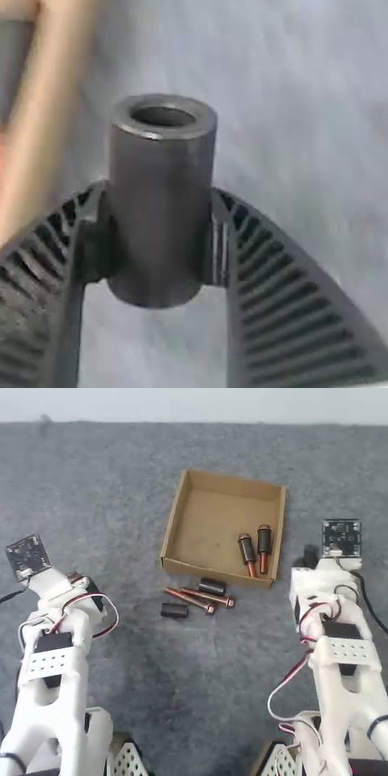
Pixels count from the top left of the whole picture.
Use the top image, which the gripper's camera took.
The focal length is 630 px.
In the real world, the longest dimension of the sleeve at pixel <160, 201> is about 4 cm.
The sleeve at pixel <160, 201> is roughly 2 cm across.
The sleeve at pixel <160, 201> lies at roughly 11 cm from the camera.
